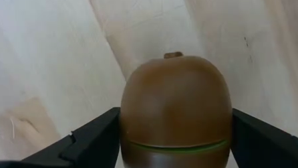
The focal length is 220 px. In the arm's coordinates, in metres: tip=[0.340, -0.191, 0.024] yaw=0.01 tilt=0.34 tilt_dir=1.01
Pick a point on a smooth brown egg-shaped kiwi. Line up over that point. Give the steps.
Smooth brown egg-shaped kiwi: pixel (177, 120)
Spot straight below the gripper: (174, 118)
Gap right in the picture ≈ -0.005 m
Gap up in the picture ≈ 0.004 m
Picture right, in the arm's axes = (cos(yaw), sin(yaw)) = (cos(0.01), sin(0.01)) = (1.000, 0.010)
Picture up, in the arm's axes = (-sin(yaw), cos(yaw)) = (-0.010, 1.000)
Move = gap right × picture right + gap up × picture up = -0.005 × (1.000, 0.010) + 0.004 × (-0.010, 1.000) = (-0.005, 0.004) m
Target = tip + move = (0.340, -0.191) + (-0.005, 0.004) = (0.335, -0.187) m
Length of the move = √((-0.005)² + 0.004²) = 0.006 m
Lined up to begin with (within 0.02 m)? 0.006 < 0.02, so yes
